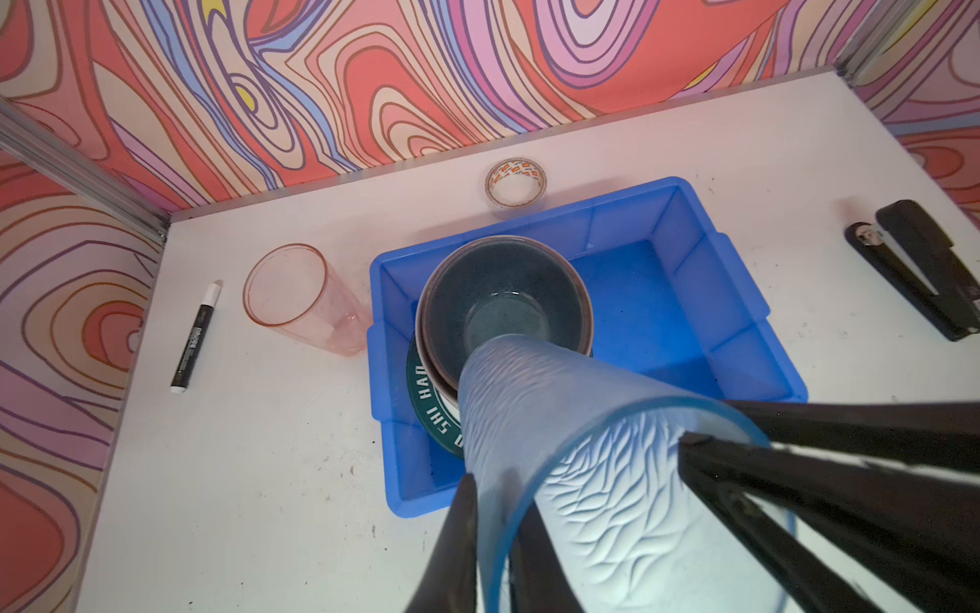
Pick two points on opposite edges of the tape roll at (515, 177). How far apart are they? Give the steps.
Physical size ≈ 9.2 cm
Opposite edges: (486, 194), (546, 179)
Apparent size = sqrt((546 - 486)^2 + (194 - 179)^2) = 62 px
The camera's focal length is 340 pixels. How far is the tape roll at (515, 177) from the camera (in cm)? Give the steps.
Depth = focal length * physical size / apparent size = 340 * 9.2 / 62 = 50.5 cm
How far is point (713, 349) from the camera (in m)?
0.380
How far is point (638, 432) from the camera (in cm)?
12.1
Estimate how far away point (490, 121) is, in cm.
56.5
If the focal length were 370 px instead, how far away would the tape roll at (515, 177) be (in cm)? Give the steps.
Depth = focal length * physical size / apparent size = 370 * 9.2 / 62 = 54.9 cm
